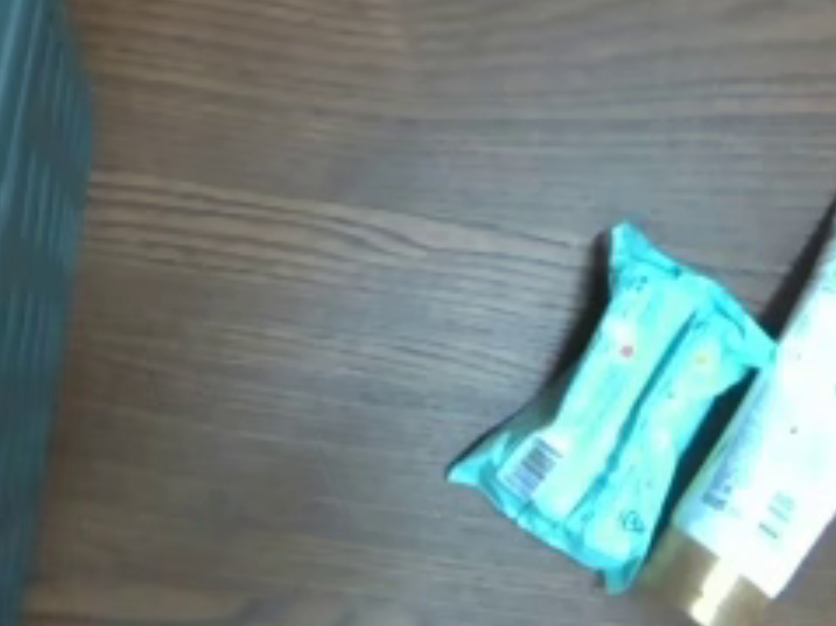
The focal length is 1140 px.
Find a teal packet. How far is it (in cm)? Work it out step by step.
Location: (571, 466)
Edge pixels: (535, 534), (709, 280)
Size in pixels = sqrt((709 - 535)^2 + (534 - 280)^2) = 308 px
Actual size: about 12.2 cm
Depth = focal length * actual size / size in pixels = 1140 * 12.2 / 308 = 45.2 cm
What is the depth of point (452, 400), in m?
0.470
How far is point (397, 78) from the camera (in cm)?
48.5
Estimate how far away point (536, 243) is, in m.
0.482
